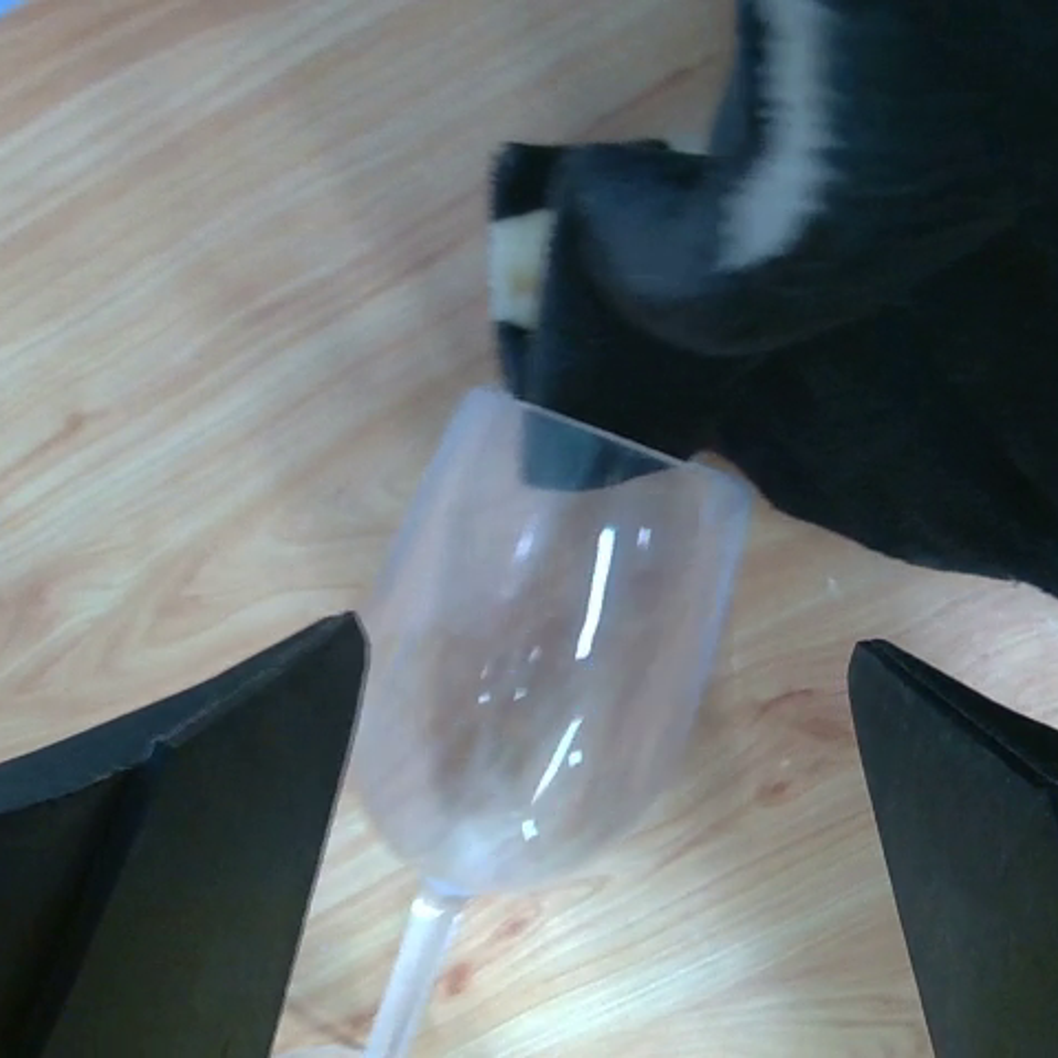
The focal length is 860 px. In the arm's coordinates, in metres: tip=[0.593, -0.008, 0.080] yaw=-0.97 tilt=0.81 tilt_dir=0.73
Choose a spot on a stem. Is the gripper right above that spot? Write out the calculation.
Stem: pixel (433, 915)
Where the gripper would land: (638, 598)
Error right in the picture ≈ -0.050 m
Error up in the picture ≈ -0.084 m
Picture right, in the arm's axes = (cos(yaw), sin(yaw)) = (cos(-0.97), sin(-0.97)) = (0.565, -0.825)
Picture up, in the arm's axes = (-sin(yaw), cos(yaw)) = (0.825, 0.565)
Move = error right * picture right + error up * picture up = -0.050 * (0.565, -0.825) + (-0.084) * (0.825, 0.565) = (-0.098, -0.006) m
Goal = tip + move = (0.593, -0.008) + (-0.098, -0.006) = (0.495, -0.014) m
Length of the move = sqrt((-0.098)^2 + (-0.006)^2) = 0.098 m
Lined up (within 0.02 m)? 0.098 >= 0.02, so no
